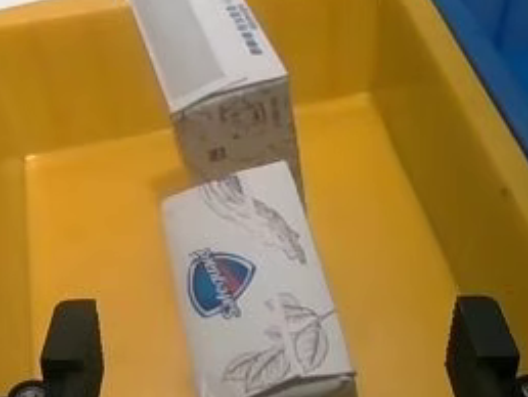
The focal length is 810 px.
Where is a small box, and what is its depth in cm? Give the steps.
Position in the image: (273, 367)
Edges: (191, 351), (338, 323)
Size in pixels = √((338 − 191)² + (351 − 323)²) = 150 px
Real size ≈ 3.3 cm
Distance from the camera = focal length × real size / size in pixels = 810 × 3.3 / 150 = 17.8 cm
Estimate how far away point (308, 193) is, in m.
0.34
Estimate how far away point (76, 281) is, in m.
0.32
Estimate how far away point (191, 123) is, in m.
0.20
